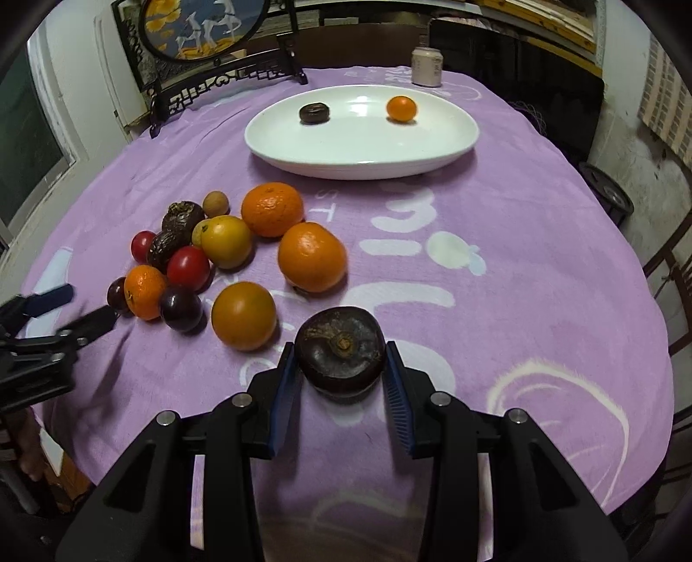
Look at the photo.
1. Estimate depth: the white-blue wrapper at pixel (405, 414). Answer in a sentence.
I can't tell, because I don't see any white-blue wrapper.
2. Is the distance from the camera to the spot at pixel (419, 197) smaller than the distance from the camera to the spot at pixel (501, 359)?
No.
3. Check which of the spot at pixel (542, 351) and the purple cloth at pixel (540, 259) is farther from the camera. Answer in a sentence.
Of the two, the spot at pixel (542, 351) and the purple cloth at pixel (540, 259), the farther is the purple cloth at pixel (540, 259).
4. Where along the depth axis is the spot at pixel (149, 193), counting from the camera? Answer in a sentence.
The camera's distance to the spot at pixel (149, 193) comes out to 0.250 m.
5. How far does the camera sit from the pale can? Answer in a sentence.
The pale can has a depth from the camera of 0.383 m.
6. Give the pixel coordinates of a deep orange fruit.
(244, 315)
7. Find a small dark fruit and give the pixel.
(314, 113)
